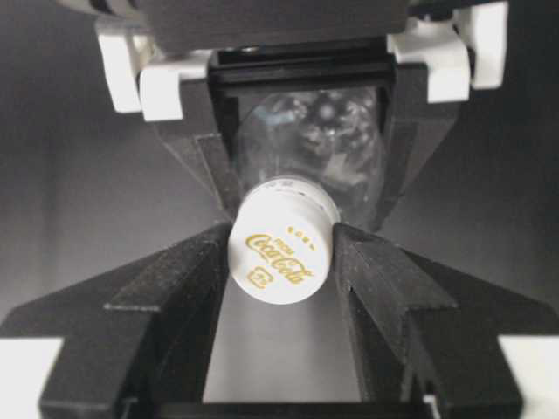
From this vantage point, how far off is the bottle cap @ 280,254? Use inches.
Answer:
roughly 6.2 inches
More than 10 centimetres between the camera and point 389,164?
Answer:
yes
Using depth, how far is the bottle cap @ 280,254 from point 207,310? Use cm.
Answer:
roughly 3.1 centimetres
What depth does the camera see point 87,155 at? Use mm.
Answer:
roughly 372 millimetres
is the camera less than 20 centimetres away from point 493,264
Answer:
no
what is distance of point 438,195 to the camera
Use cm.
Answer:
roughly 34.4 centimetres
